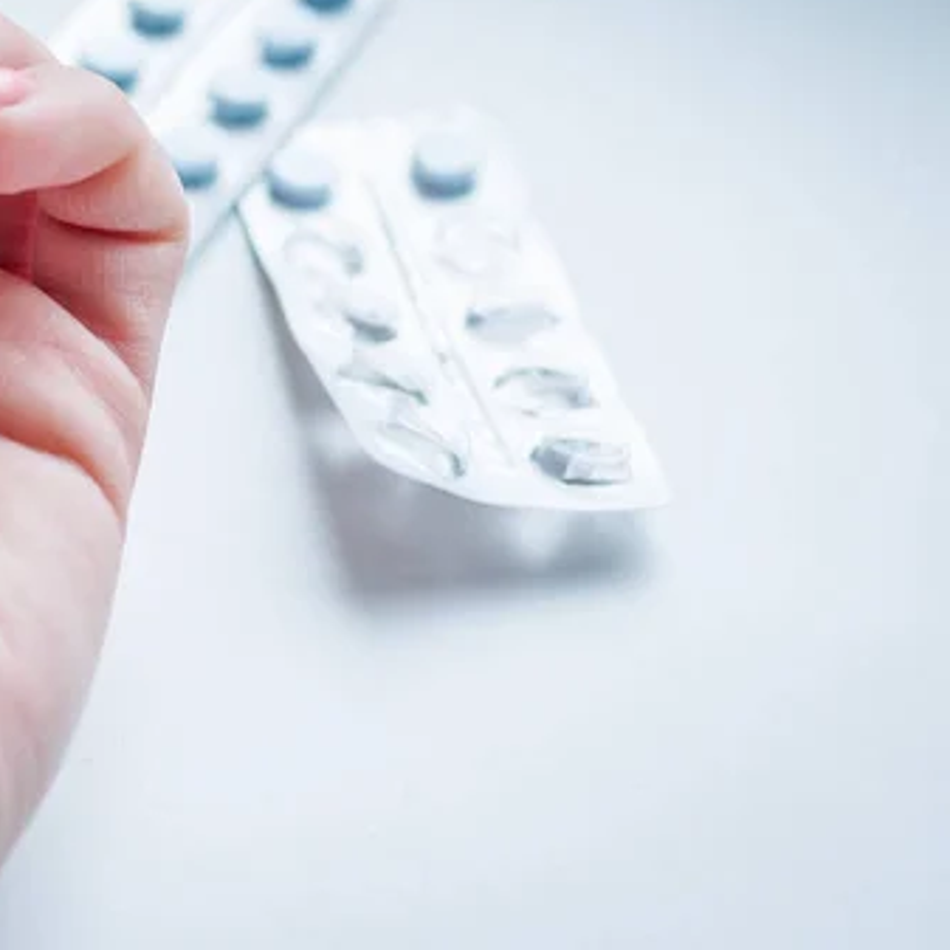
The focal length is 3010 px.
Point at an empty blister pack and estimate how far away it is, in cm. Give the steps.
Position in the image: (443, 314)
Opposite edges: (303, 133), (601, 506)
Apparent span = sqrt((601 - 303)**2 + (506 - 133)**2) = 477 px
Real span ~ 6.6 cm
Depth = focal length * real span / apparent span = 3010 * 6.6 / 477 = 41.6 cm
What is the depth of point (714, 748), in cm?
36.3
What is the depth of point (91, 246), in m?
0.352
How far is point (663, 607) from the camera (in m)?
0.380
